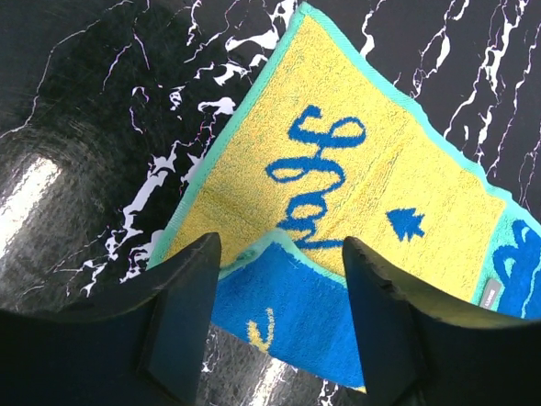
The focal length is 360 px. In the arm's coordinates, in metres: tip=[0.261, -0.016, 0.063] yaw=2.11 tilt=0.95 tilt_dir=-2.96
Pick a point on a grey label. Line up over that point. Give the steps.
Grey label: pixel (493, 285)
Where the gripper would land: (239, 235)
Error right in the image ≈ 0.218 m
Error up in the image ≈ -0.048 m
Image right, in the arm's axes = (cos(yaw), sin(yaw)) = (cos(2.11), sin(2.11)) = (-0.513, 0.858)
Image up, in the arm's axes = (-sin(yaw), cos(yaw)) = (-0.858, -0.513)
Move = error right × image right + error up × image up = 0.218 × (-0.513, 0.858) + (-0.048) × (-0.858, -0.513) = (-0.071, 0.212) m
Target = tip + move = (0.261, -0.016) + (-0.071, 0.212) = (0.190, 0.196) m
Length of the move = √((-0.071)² + 0.212²) = 0.224 m
Lined up already (within 0.02 m)? 0.224 ≥ 0.02, so no
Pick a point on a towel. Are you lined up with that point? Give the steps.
Towel: pixel (326, 156)
Where the gripper would land: (239, 235)
Error right in the image ≈ 0.055 m
Error up in the image ≈ 0.047 m
Image right, in the arm's axes = (cos(yaw), sin(yaw)) = (cos(2.11), sin(2.11)) = (-0.513, 0.858)
Image up, in the arm's axes = (-sin(yaw), cos(yaw)) = (-0.858, -0.513)
Move = error right × image right + error up × image up = 0.055 × (-0.513, 0.858) + 0.047 × (-0.858, -0.513) = (-0.069, 0.023) m
Target = tip + move = (0.261, -0.016) + (-0.069, 0.023) = (0.192, 0.007) m
Length of the move = √((-0.069)² + 0.023²) = 0.073 m
Lined up (within 0.02 m)? 0.073 ≥ 0.02, so no
